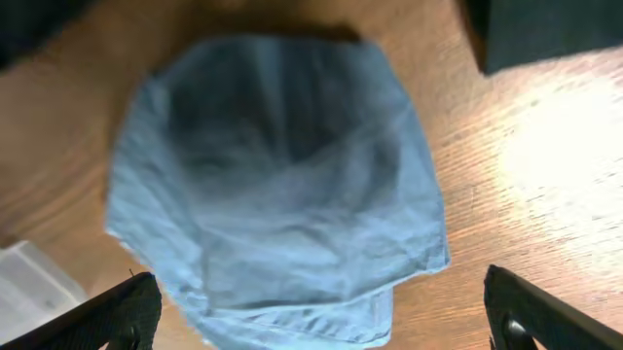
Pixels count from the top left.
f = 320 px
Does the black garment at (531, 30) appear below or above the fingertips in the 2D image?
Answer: above
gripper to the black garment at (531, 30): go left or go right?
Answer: right
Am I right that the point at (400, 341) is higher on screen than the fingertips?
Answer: no
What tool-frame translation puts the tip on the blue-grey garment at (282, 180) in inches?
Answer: 0 inches to the left, 0 inches up, 2 inches forward
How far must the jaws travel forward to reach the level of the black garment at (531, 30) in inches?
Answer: 2 inches
